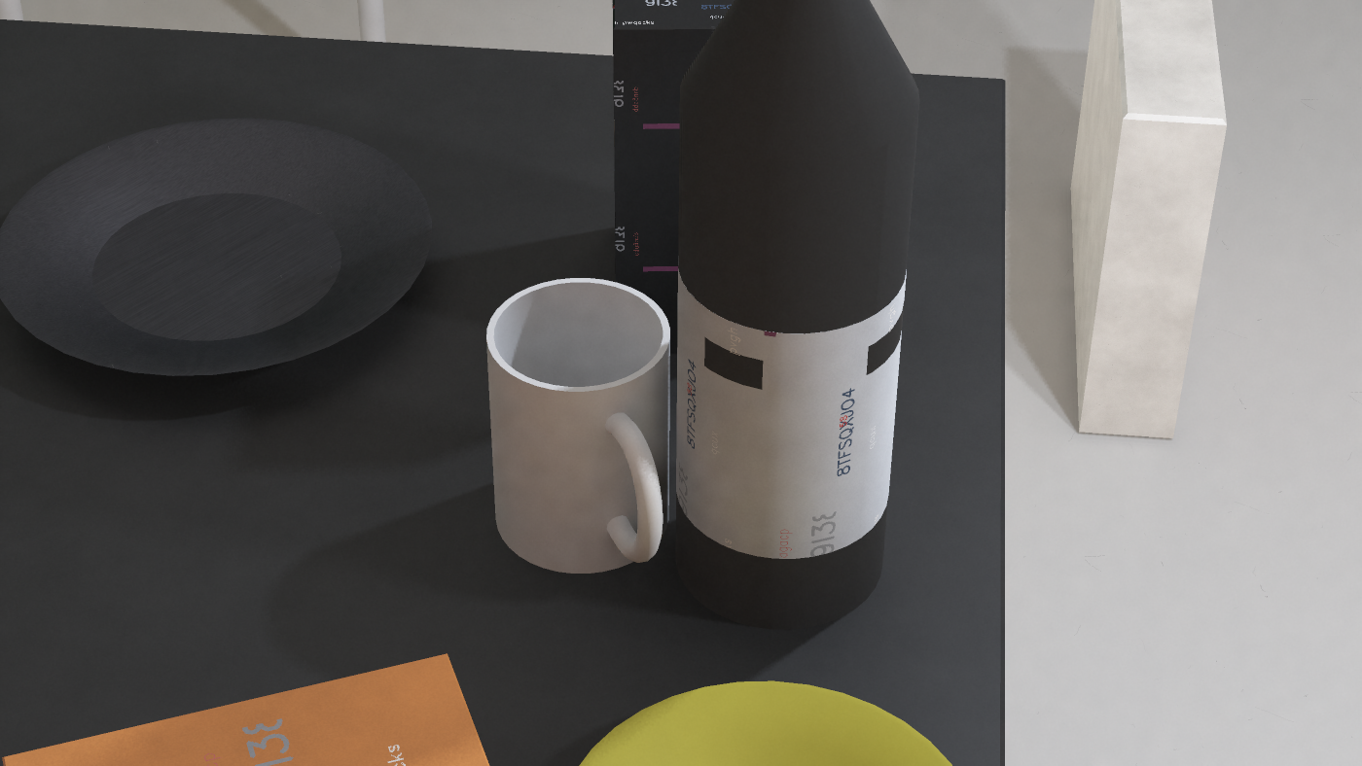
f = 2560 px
Is the mug located at column 580, row 437 out past 80 inches from the camera?
no

What's the z-distance of the plate located at column 212, row 247 from the camera? Use inches. No need to be exact. Digits only.
49

Please report the distance between the lens and the point at column 107, row 744. Use inches. No need to be exact. Digits only.
36

